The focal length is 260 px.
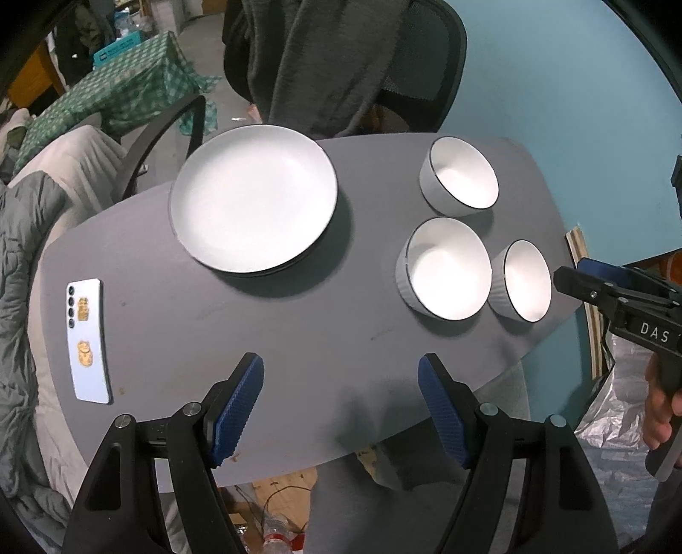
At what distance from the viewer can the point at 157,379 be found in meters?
0.222

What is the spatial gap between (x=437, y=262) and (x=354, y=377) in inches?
6.53

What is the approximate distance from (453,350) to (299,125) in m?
0.505

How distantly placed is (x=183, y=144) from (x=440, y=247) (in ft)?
4.062

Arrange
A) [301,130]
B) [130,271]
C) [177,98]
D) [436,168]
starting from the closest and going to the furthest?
[130,271] < [436,168] < [301,130] < [177,98]

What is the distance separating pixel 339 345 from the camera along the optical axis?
0.883 ft

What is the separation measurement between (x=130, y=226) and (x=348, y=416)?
0.343 m

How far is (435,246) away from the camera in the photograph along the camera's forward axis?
29.6 centimetres

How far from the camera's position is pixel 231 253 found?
0.805 ft

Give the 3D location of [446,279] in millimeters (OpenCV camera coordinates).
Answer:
(129, -9, 300)

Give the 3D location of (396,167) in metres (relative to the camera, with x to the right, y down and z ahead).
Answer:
(0.074, -0.161, 0.320)

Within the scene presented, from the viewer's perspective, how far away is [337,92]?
38.9 centimetres

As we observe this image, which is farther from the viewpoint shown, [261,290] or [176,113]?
[176,113]

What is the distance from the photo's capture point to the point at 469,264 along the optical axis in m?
0.280

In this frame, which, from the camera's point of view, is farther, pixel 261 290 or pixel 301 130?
pixel 301 130

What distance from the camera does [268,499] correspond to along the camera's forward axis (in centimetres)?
77.7

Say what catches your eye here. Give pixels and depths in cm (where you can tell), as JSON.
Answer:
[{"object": "pale blue phone", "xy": [87, 341]}, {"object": "grey table", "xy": [299, 333], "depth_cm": 26.3}, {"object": "dark garment", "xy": [342, 63], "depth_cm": 33.3}]

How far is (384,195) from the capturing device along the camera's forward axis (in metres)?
0.308
